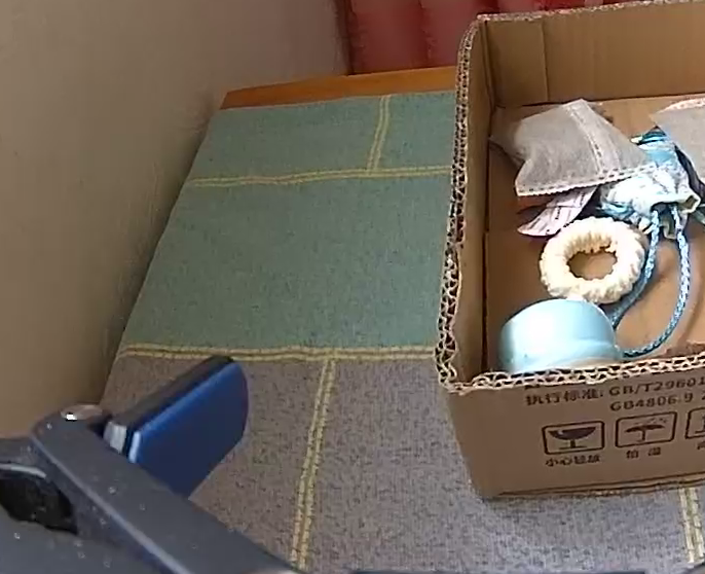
Is it more than 5 inches from the camera to point (572, 353)? Answer yes or no.

Yes

What's the camera depth reading for point (566, 166)? [inches] Digits only.

13

What depth does the camera see point (247, 183) at? [inches] Digits only.

18

